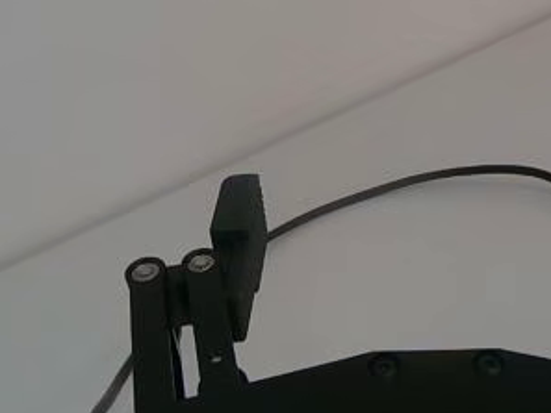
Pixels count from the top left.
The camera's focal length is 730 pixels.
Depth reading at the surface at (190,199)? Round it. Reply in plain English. The depth at the surface at (190,199) is 48 centimetres.
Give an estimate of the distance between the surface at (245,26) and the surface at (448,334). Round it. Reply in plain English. In the real scene, the surface at (245,26) and the surface at (448,334) are separated by 23 centimetres, point to point.
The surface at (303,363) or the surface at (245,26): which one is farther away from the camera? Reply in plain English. Between the surface at (303,363) and the surface at (245,26), the greater distance from the camera belongs to the surface at (245,26).
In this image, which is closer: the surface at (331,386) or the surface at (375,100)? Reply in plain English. Out of the surface at (331,386) and the surface at (375,100), closest to the camera is the surface at (331,386).
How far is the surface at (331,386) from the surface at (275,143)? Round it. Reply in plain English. Measured in 3D, the distance from the surface at (331,386) to the surface at (275,143) is 39 centimetres.
